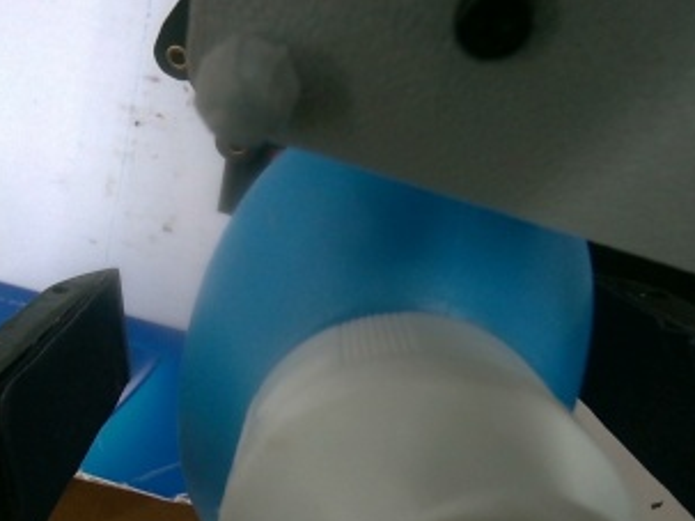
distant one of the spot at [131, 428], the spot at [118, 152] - the spot at [118, 152]
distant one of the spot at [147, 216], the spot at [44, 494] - the spot at [147, 216]
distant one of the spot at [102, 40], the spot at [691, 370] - the spot at [102, 40]
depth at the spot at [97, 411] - 9.9 cm
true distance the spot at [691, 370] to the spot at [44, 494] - 11.1 cm
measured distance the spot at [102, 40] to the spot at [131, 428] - 24.8 cm
